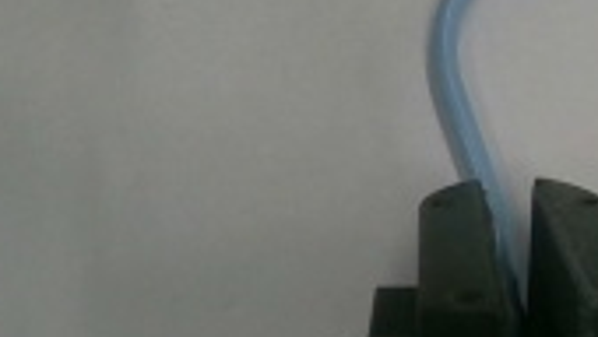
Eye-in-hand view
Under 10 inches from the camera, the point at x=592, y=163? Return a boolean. true
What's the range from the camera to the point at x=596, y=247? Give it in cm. 7.7 centimetres
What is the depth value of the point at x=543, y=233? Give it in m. 0.084 metres
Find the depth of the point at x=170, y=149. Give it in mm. 126 millimetres
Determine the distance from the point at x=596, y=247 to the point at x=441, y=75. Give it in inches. 2.0 inches
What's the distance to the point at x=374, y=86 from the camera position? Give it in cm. 12.3 centimetres
